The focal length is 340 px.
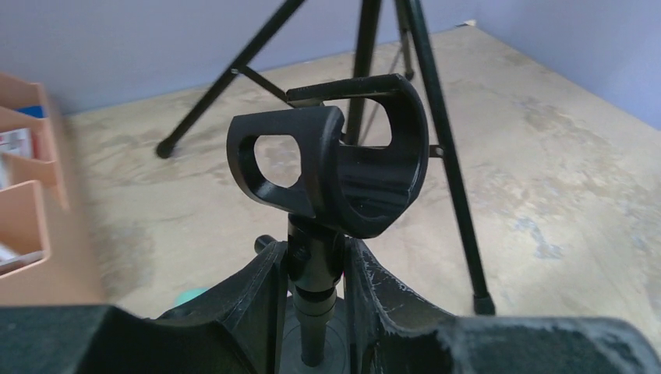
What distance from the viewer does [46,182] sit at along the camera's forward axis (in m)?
0.323

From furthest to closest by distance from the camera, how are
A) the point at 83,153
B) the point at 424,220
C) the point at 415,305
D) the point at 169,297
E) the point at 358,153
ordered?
the point at 83,153 → the point at 424,220 → the point at 169,297 → the point at 358,153 → the point at 415,305

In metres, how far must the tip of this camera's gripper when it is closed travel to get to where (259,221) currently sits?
0.219

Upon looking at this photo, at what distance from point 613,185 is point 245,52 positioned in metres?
0.474

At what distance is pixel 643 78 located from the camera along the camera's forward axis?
0.546 metres

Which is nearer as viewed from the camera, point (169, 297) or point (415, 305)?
point (415, 305)

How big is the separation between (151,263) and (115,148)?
0.184 metres

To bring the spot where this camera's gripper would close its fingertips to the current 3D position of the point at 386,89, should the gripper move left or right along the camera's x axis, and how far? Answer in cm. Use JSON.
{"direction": "right", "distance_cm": 2.1}

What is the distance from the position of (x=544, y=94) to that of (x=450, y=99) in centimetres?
17.4

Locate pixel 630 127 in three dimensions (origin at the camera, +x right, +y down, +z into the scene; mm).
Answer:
(463, -98, 519)

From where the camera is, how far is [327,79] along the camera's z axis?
21.52 inches

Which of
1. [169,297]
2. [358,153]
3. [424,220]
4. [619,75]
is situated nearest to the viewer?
[358,153]

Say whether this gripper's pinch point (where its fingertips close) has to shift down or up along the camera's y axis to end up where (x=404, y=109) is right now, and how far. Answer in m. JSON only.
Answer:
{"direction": "up", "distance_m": 0.047}

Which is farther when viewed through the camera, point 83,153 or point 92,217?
point 83,153

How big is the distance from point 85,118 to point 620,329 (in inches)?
22.19

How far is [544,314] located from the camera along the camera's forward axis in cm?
31.0

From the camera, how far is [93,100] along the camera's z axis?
0.474 metres

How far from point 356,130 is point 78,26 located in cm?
37.2

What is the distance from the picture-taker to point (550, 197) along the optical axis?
40.8 cm

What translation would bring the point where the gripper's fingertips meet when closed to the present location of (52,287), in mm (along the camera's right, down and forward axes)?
(-193, 44, 87)

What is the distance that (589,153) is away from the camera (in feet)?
1.538

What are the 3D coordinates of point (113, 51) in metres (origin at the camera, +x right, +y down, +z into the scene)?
(-0.302, -0.188, 0.450)

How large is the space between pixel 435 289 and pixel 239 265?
189 millimetres

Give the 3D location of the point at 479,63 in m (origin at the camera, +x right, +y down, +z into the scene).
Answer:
(0.269, -0.236, 0.620)

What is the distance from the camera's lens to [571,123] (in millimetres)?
514

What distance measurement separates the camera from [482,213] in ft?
1.260

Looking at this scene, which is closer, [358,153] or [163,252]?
[358,153]
